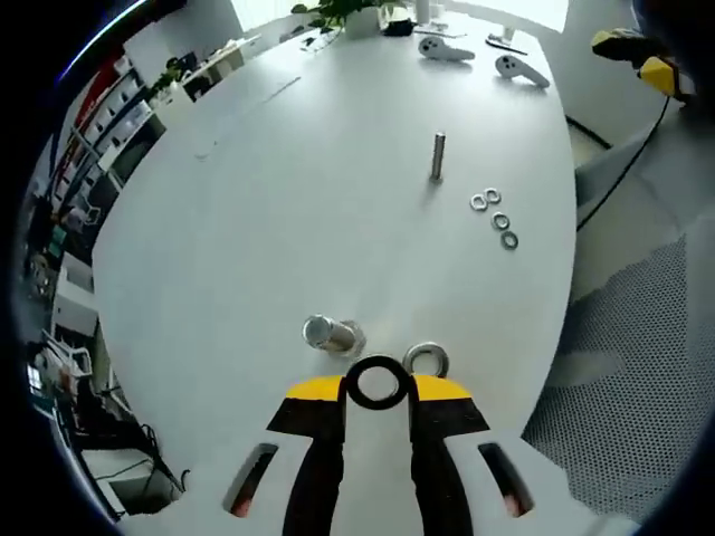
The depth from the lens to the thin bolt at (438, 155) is 19.3 cm.
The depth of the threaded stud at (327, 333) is 12.4 cm.
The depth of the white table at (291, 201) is 24.2 cm.
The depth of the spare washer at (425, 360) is 17.2 cm.
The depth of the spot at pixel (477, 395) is 15.6 cm.
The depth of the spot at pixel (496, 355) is 16.5 cm.
